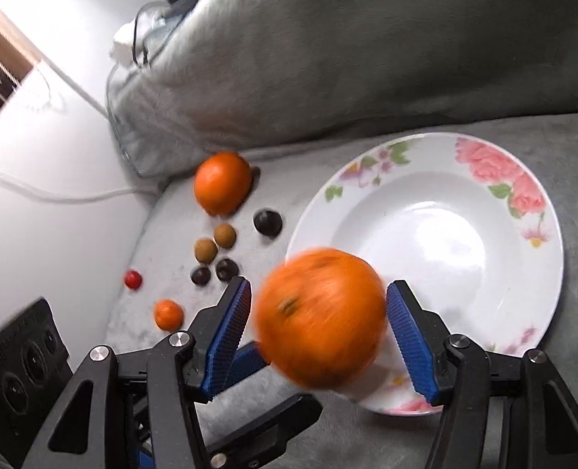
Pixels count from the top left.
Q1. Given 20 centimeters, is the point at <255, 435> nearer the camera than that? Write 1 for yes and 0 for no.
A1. 1

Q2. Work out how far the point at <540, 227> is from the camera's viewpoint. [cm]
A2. 10.9 centimeters

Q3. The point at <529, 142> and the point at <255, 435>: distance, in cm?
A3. 25.0 centimeters

